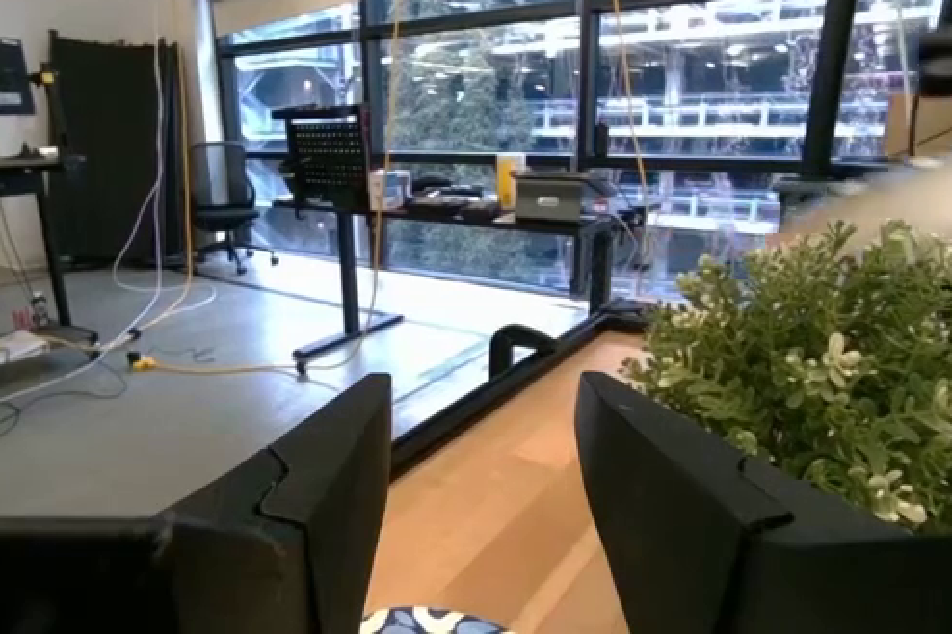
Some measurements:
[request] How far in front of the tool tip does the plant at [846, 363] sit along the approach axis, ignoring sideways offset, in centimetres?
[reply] Roughly 11.1 centimetres
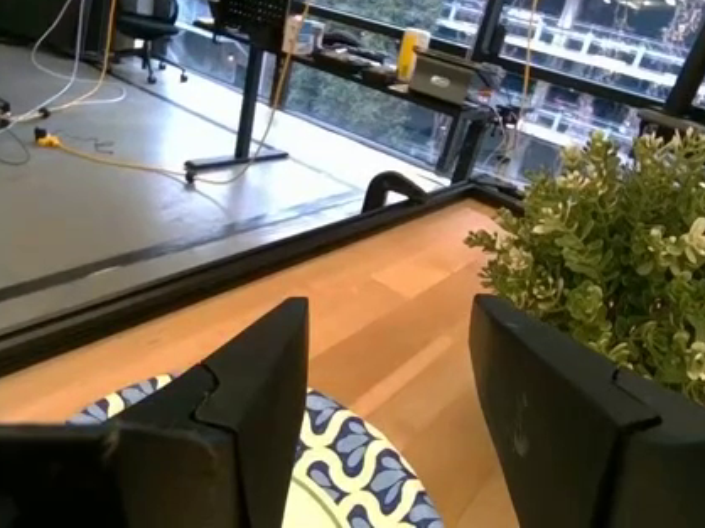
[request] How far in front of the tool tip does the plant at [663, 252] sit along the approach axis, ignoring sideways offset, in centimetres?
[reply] Roughly 12.1 centimetres
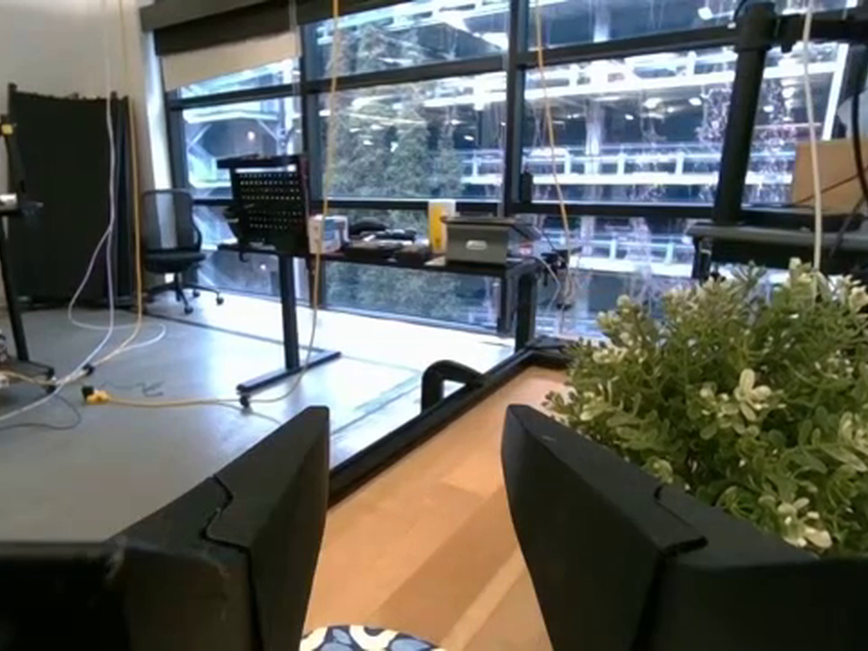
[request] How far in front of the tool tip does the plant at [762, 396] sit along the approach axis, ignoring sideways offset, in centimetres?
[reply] Roughly 10.7 centimetres
